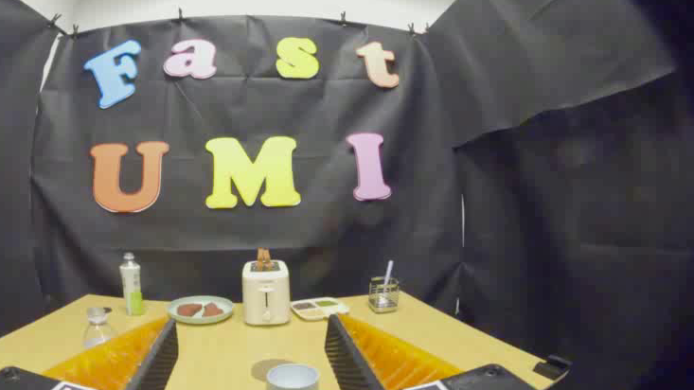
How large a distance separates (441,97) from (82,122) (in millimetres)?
1567

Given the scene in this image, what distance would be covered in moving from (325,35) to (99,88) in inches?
40.74

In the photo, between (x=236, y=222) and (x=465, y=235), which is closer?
(x=236, y=222)

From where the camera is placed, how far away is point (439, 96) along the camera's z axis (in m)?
1.343

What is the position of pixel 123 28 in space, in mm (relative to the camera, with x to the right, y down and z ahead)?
(-924, -905, 900)

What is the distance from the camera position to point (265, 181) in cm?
107.1

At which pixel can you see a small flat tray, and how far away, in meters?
(319,309), 0.840 meters

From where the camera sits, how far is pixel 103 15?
0.892 metres

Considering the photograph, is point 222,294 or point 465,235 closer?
point 222,294

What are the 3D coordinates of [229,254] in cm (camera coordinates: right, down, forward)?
(-39.9, 23.9, 98.5)

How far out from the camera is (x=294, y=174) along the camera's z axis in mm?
1109

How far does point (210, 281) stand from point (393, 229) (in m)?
0.729

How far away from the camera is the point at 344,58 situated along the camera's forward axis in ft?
4.100

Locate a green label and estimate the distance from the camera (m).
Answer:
[131, 283], 0.656 m

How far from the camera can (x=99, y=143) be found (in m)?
0.844

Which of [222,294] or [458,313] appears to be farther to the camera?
[458,313]

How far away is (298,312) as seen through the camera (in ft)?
2.618

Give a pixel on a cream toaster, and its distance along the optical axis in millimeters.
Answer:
[266, 292], 723 millimeters

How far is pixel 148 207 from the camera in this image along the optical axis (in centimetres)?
89.8

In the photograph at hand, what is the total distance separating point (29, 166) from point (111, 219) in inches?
17.07

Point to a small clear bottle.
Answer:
(97, 327)
